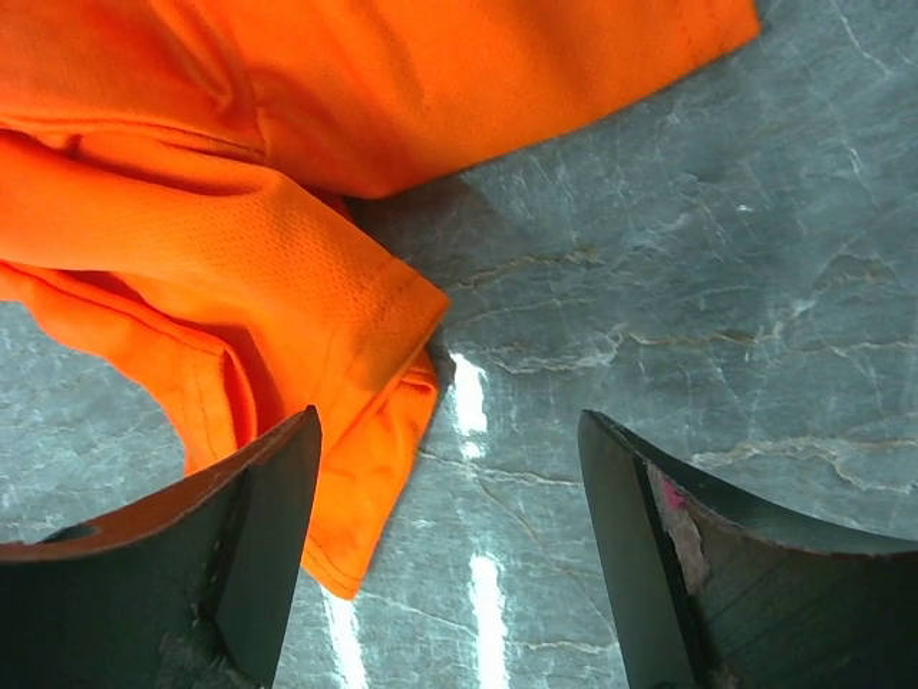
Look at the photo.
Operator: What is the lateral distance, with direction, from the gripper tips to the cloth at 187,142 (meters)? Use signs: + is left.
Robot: +0.066
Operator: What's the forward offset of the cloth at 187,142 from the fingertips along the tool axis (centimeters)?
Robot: 4.9
